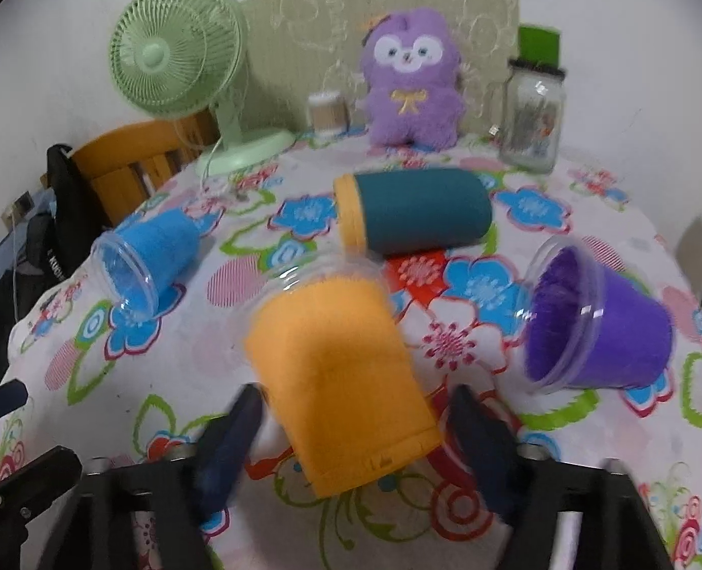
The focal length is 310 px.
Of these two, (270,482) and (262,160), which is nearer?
(270,482)

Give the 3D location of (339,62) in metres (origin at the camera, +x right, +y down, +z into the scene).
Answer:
(-0.020, -0.363, 0.411)

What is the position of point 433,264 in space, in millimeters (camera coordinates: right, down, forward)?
(58, -15, 214)

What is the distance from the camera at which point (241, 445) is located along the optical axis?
0.09 m

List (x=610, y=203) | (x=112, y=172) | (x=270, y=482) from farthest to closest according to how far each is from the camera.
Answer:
(x=112, y=172) > (x=610, y=203) > (x=270, y=482)

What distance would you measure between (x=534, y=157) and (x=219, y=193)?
1.274ft

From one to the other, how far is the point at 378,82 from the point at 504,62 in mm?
203

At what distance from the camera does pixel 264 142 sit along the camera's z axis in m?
0.43

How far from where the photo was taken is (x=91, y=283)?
0.886ft

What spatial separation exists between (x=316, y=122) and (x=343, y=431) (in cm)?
48.8

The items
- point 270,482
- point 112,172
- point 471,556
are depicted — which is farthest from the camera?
point 112,172

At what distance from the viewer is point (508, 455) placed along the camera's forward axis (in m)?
0.07

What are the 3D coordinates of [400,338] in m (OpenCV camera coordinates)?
(0.019, 0.020, 0.116)

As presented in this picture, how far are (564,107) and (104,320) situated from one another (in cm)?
53.0

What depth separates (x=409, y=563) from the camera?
0.09 m

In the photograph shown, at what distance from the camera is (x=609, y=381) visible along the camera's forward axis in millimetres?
103

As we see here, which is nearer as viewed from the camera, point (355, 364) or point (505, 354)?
point (355, 364)

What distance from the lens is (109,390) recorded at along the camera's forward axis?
0.542 feet

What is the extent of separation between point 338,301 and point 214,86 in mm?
377

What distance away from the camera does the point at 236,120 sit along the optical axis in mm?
425

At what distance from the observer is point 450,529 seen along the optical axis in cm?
9.5

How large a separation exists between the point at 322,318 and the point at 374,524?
0.298 feet

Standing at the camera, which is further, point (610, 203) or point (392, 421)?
point (610, 203)
